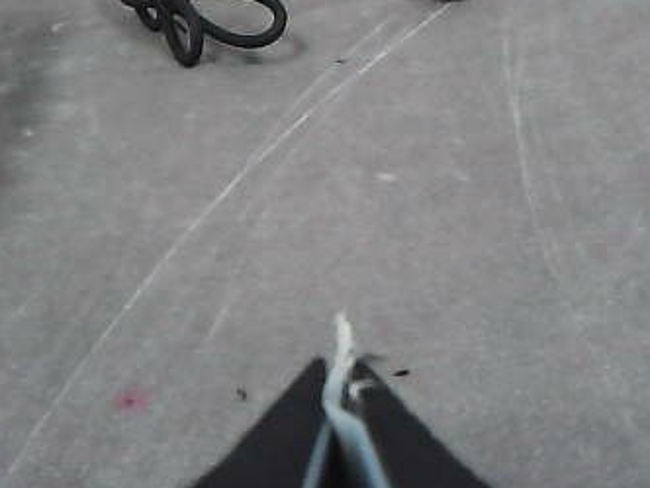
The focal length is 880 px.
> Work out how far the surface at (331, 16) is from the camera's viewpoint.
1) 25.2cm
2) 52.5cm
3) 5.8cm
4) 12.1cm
2)
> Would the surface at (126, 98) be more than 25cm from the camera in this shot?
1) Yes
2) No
1)
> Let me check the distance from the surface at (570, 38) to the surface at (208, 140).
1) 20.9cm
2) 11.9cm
1)
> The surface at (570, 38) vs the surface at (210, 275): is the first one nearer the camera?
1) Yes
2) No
2)
